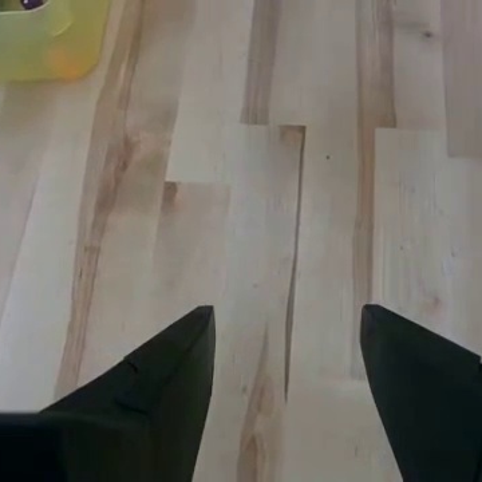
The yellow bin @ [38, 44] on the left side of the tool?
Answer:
yes
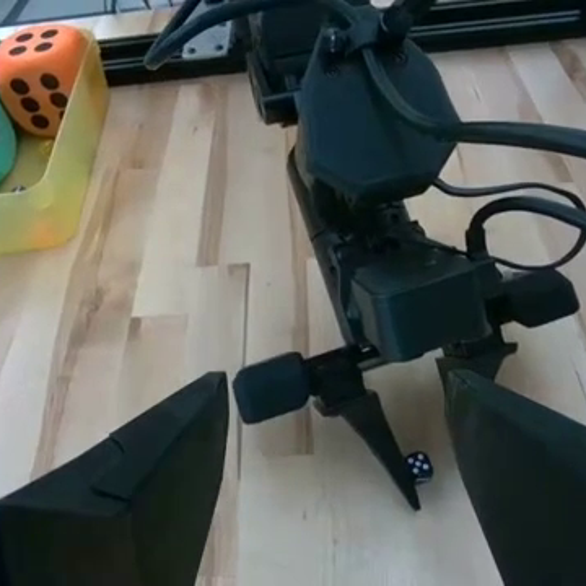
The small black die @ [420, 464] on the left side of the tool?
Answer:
no
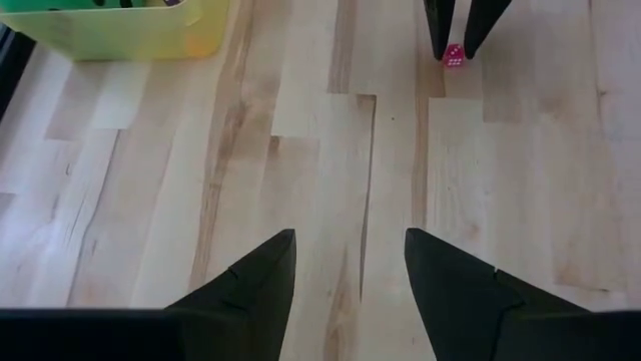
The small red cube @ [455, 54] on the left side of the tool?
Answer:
no
